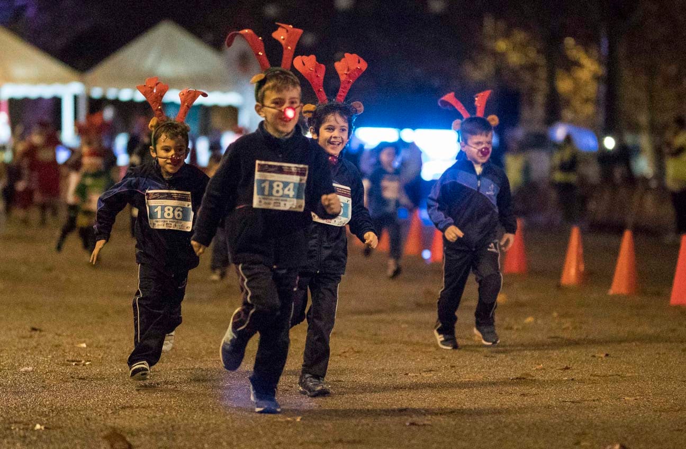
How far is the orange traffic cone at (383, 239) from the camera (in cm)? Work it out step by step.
Edges: (384, 228), (383, 252)
Physical size ≈ 39.5 cm
Size in pixels = √((384 − 383)² + (252 − 228)²) = 24 px
Focal length ≈ 1080 px
Depth = focal length × physical size / size in pixels = 1080 × 39.5 / 24 = 1777.5 cm
